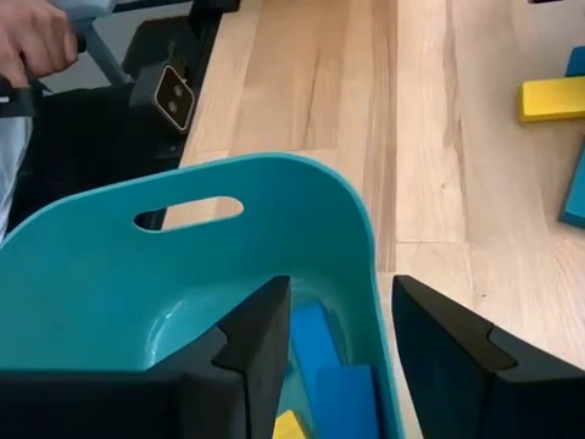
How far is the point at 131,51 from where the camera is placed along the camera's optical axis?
0.455 metres

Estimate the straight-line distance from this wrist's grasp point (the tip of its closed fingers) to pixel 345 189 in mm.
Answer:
58

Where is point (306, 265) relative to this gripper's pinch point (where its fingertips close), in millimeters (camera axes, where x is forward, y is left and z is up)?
(139, 5, -10)

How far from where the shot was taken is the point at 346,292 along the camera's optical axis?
0.793 ft

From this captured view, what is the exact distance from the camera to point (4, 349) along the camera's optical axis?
0.621 ft

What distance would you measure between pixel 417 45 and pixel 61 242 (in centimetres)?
31.0

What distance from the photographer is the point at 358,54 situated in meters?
0.353

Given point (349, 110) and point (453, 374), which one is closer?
point (453, 374)

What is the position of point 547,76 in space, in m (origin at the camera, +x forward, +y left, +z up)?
(0.293, -0.194, 0.109)

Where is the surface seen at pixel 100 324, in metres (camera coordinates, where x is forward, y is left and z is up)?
(0.240, 0.116, -0.064)

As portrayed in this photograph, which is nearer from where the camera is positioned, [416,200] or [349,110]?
[416,200]

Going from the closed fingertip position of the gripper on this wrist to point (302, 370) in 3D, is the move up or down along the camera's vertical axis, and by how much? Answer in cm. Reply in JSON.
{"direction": "down", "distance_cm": 6.9}

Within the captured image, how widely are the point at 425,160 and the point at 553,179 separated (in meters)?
0.084

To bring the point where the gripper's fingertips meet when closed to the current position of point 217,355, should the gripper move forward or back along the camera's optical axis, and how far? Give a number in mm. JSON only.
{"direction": "back", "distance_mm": 46}

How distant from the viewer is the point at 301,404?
22.8 cm

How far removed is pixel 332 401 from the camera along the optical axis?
0.205 m

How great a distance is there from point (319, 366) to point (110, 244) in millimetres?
136

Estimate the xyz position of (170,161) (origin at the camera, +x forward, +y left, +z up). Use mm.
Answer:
(355, 109, 52)

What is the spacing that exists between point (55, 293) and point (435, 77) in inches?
12.14

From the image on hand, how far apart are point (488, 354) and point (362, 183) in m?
0.239

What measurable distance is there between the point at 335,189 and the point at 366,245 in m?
0.026

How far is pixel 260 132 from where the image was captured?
13.52 inches

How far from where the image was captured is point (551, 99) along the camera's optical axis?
26.8 cm

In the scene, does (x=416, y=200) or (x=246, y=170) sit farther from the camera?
(x=416, y=200)

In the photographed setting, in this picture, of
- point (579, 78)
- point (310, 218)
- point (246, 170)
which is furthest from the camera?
point (579, 78)

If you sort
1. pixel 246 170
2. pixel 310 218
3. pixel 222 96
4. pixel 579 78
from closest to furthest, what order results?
pixel 246 170 → pixel 310 218 → pixel 579 78 → pixel 222 96

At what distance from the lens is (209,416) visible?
45 mm
